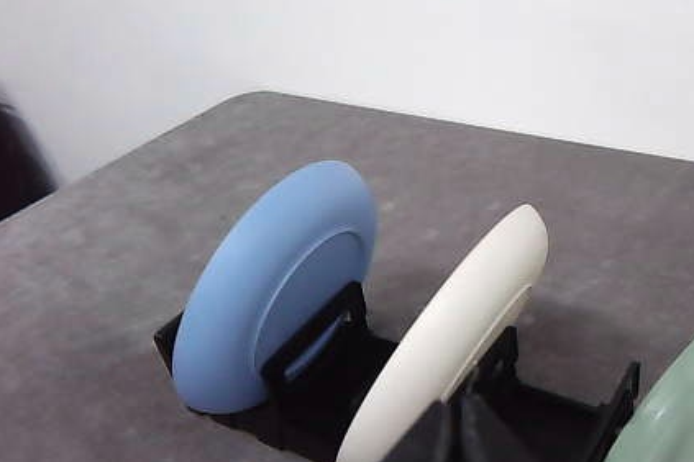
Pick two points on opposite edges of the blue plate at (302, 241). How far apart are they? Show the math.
True span ≈ 18.6 cm
Edges: (181, 395), (360, 177)
Span in pixels = sqrt((360 - 181)^2 + (395 - 177)^2) = 282 px
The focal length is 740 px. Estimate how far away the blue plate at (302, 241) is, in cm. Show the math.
Distance from the camera = focal length * true span / span in pixels = 740 * 18.6 / 282 = 48.8 cm
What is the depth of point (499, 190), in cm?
79.6
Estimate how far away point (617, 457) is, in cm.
46.0
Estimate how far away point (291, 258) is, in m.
0.465
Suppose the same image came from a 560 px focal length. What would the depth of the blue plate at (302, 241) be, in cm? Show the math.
Distance from the camera = focal length * true span / span in pixels = 560 * 18.6 / 282 = 36.9 cm
